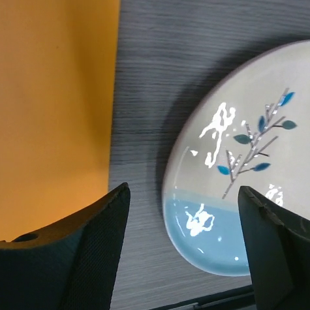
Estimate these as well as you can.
- forward reach from the jaw tips to the cream plate seen at 290,143: 5 centimeters.
- L/R offset from the jaws to the cream plate seen at 290,143: Right by 8 centimeters.
